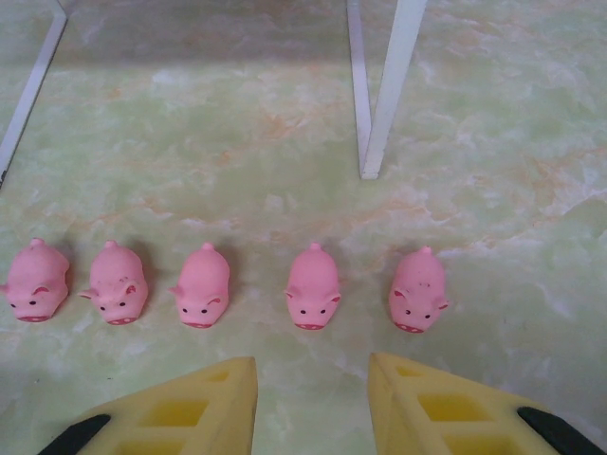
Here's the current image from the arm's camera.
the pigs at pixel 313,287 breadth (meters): 0.03
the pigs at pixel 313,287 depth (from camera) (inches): 8
